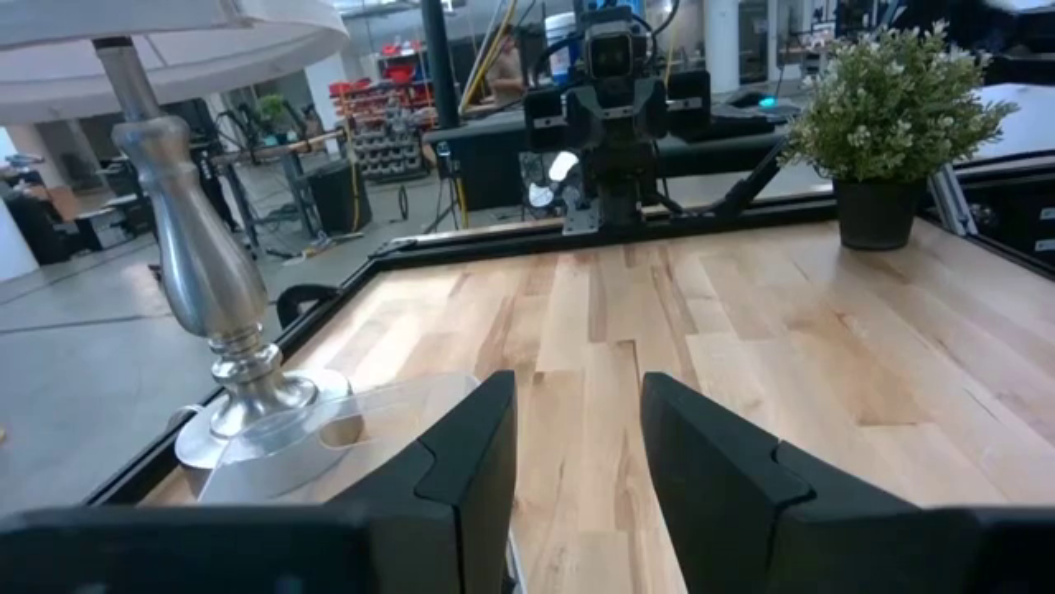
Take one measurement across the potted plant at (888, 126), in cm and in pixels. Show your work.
True span ≈ 14.6 cm
Opposite edges: (824, 70), (937, 169)
Span in the image = √((937 − 824)² + (169 − 70)²) = 150 px
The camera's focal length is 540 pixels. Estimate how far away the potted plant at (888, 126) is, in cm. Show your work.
Distance = focal length × true span ÷ span in the image = 540 × 14.6 ÷ 150 = 52.6 cm
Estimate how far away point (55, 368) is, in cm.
251.9
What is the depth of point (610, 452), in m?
0.35
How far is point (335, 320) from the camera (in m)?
0.63
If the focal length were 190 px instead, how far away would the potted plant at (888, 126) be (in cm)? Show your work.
Distance = focal length × true span ÷ span in the image = 190 × 14.6 ÷ 150 = 18.5 cm
